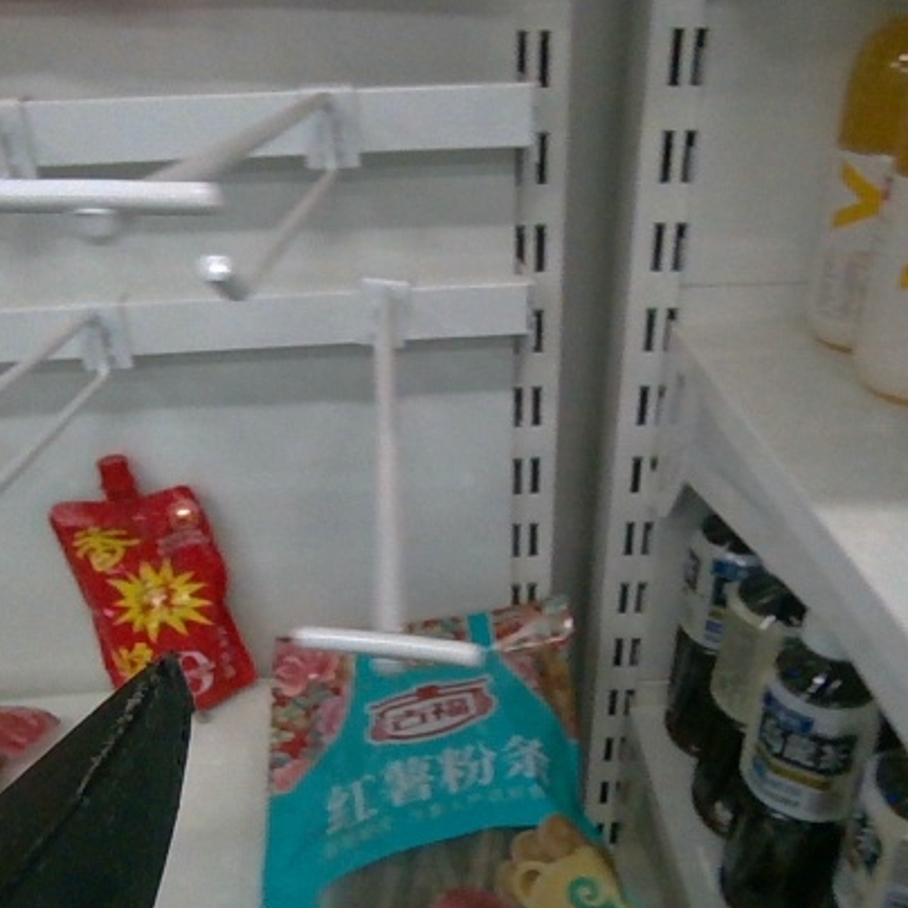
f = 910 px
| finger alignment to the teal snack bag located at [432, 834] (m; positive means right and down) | (-0.028, 0.306) |
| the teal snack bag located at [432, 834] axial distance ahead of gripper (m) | 0.230 |
